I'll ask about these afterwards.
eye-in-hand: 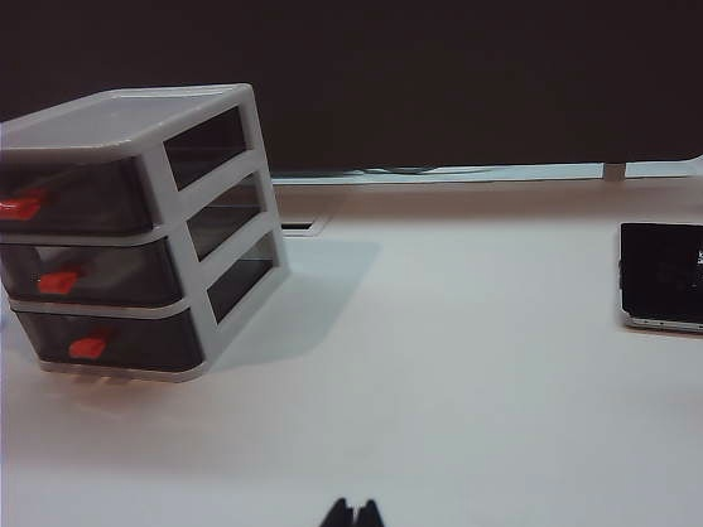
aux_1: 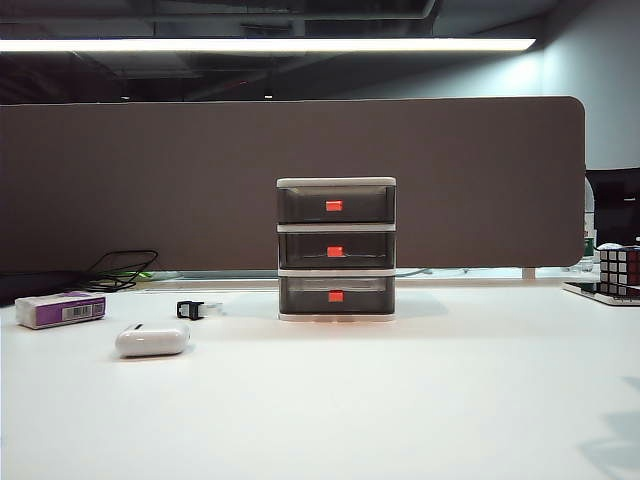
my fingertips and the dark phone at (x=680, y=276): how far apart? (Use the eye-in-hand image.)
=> 15.4 inches
